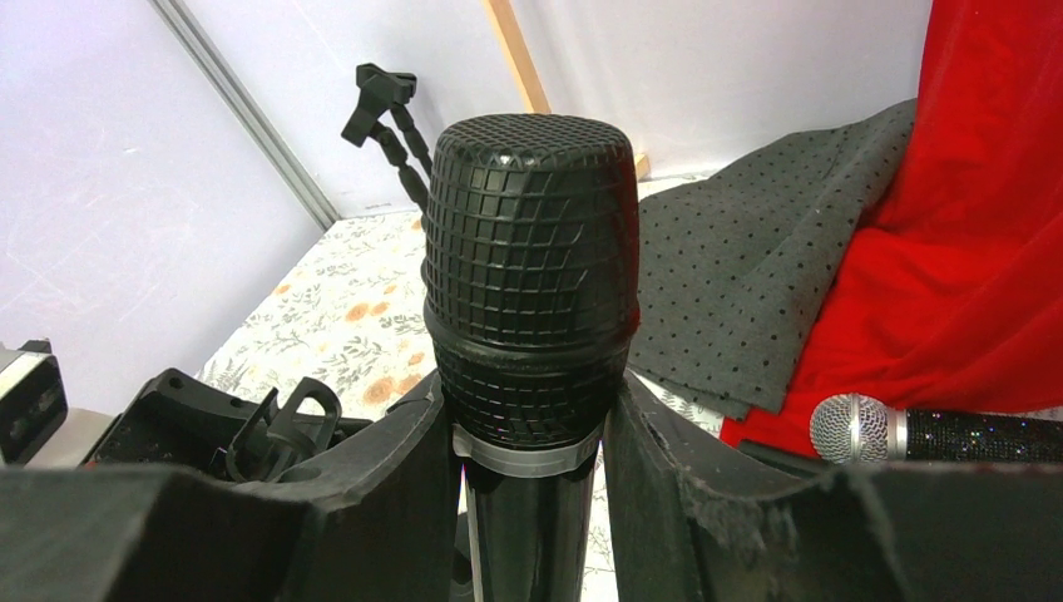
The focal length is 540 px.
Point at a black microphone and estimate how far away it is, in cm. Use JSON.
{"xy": [529, 272], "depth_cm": 9.1}
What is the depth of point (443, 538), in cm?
10.5
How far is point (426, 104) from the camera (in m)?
0.79
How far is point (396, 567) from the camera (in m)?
0.07
